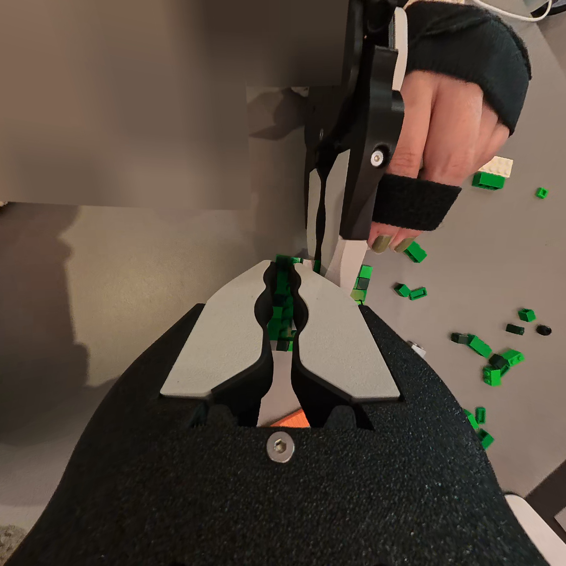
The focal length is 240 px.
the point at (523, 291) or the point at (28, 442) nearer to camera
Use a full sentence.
The point at (523, 291) and the point at (28, 442) differ in depth, and the closer of them is the point at (28, 442).
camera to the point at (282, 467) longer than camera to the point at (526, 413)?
No
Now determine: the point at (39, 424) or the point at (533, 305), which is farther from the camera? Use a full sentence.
Between the point at (39, 424) and the point at (533, 305), the object deeper in the scene is the point at (533, 305).
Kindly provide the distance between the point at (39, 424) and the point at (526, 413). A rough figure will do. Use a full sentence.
The point at (526, 413) lies at a distance from the point at (39, 424) of about 46 cm.
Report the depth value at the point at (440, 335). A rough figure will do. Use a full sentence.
The depth of the point at (440, 335) is 23 cm.
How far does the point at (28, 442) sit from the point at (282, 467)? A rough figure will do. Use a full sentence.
The segment joining the point at (282, 467) and the point at (28, 442) has a length of 28 cm.
